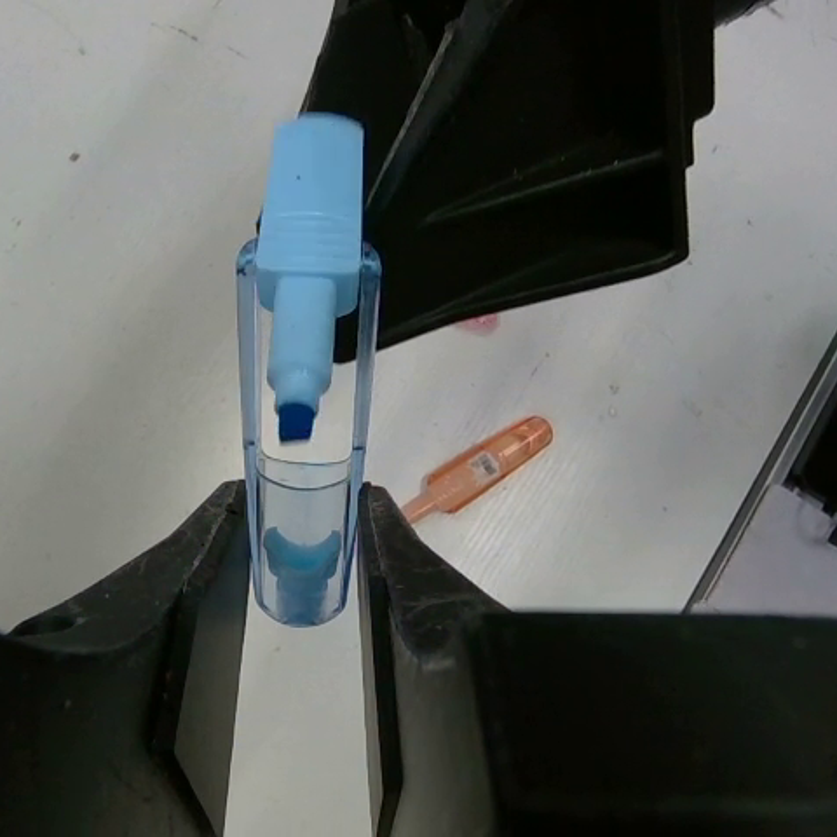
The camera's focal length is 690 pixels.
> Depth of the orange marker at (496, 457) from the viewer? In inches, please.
16.3 in
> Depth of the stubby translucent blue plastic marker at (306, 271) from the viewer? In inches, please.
4.8 in
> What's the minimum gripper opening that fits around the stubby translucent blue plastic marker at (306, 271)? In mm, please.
26 mm
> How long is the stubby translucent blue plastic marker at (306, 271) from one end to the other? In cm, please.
10.6 cm
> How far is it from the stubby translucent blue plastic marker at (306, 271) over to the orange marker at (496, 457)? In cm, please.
31.5 cm
